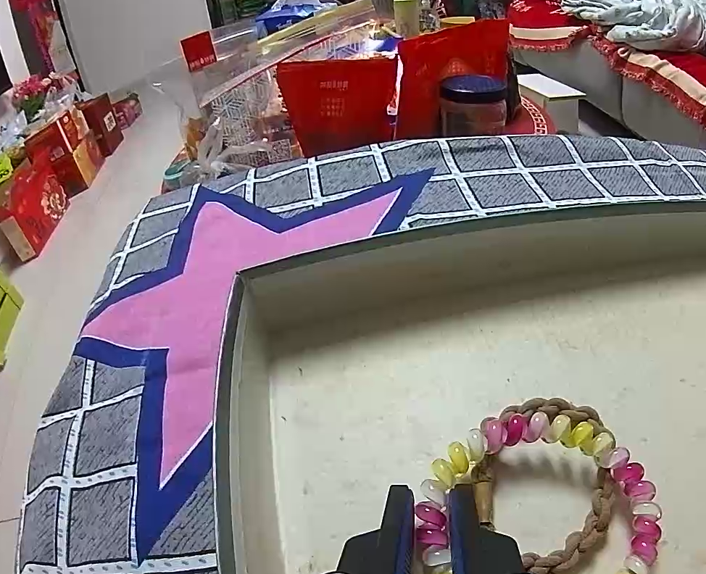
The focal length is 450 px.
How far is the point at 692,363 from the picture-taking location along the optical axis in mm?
138

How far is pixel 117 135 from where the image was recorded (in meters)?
2.400

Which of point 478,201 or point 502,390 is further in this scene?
point 478,201

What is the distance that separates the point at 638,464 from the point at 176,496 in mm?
156

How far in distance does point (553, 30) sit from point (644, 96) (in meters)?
0.578

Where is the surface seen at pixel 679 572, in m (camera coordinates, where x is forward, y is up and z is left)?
(0.085, -0.081, -0.095)

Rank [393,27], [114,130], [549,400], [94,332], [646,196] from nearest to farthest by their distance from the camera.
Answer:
[549,400] → [94,332] → [646,196] → [393,27] → [114,130]

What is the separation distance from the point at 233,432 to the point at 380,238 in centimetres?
8.7

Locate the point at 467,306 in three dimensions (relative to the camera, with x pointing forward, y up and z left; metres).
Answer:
(0.176, -0.008, -0.046)

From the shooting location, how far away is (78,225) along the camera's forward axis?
5.592 ft

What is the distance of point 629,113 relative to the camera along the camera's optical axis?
1211mm

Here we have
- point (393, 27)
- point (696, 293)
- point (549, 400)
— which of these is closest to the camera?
point (549, 400)

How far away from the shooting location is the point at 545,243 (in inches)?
6.72

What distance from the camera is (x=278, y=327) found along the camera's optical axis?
0.578 ft

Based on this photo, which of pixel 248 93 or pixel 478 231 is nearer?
pixel 478 231

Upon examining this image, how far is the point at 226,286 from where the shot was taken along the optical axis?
0.726ft

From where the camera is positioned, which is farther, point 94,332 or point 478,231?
point 94,332

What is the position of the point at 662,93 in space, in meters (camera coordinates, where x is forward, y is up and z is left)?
(0.982, 0.619, -0.831)

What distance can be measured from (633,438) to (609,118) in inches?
66.60

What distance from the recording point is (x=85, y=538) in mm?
133

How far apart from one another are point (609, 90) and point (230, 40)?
49.14 inches

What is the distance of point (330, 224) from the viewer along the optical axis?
250mm

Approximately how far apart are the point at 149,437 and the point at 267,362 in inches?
2.32
